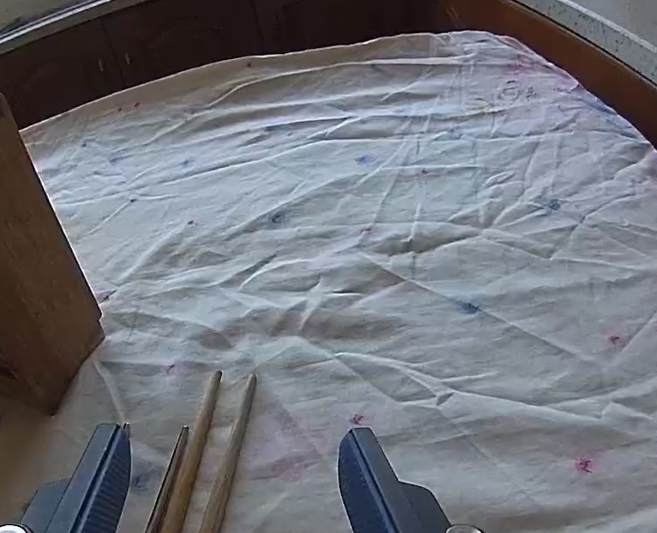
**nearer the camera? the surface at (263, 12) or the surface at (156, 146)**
The surface at (156, 146).

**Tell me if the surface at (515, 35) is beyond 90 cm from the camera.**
No.

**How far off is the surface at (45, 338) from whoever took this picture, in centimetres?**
Roughly 22.3 cm.

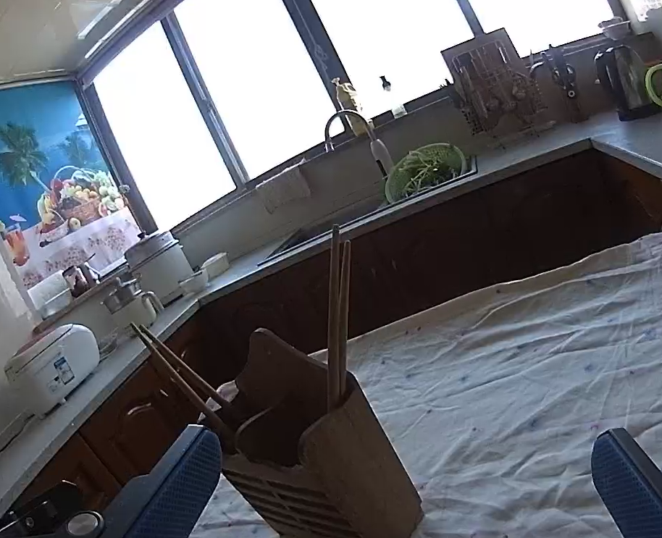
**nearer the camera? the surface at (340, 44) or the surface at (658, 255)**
The surface at (658, 255).

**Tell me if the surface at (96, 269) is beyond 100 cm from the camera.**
Yes.

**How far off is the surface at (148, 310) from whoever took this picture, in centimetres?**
Roughly 162.1 cm.

